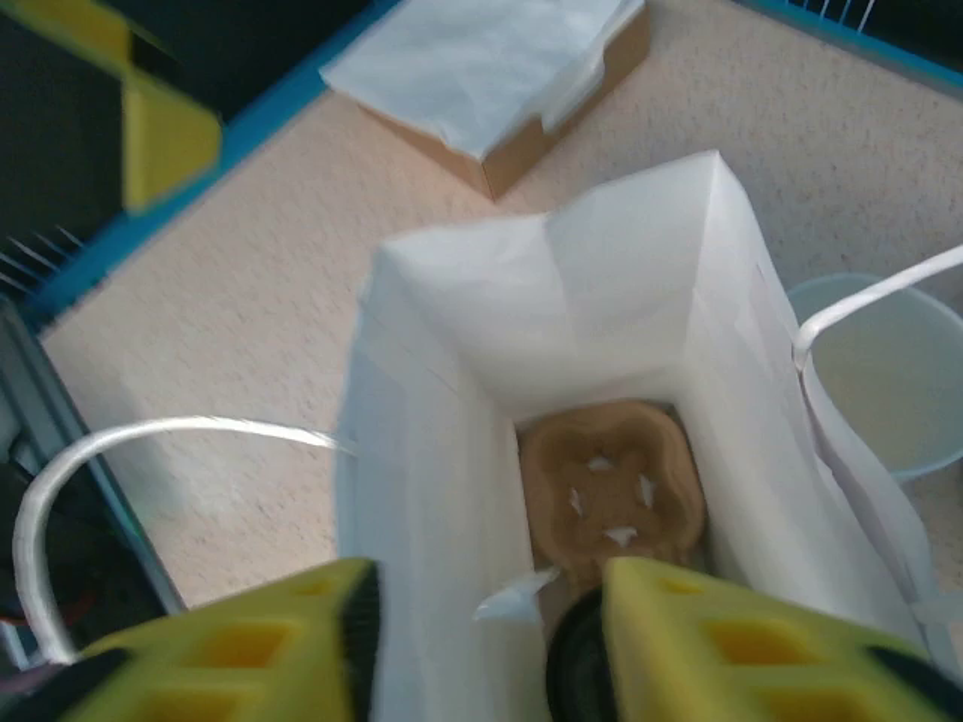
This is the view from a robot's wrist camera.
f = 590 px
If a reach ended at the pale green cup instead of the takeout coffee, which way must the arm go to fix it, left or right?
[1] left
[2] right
[1] left

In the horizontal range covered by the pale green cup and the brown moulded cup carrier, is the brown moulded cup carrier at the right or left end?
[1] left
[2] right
[1] left

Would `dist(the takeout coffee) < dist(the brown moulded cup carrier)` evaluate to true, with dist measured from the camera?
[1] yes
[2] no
[1] yes

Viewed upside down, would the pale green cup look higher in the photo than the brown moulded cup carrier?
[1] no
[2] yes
[1] no

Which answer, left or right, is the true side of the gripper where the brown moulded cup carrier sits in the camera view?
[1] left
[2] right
[2] right

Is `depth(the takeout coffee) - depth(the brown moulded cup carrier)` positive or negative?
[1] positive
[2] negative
[2] negative

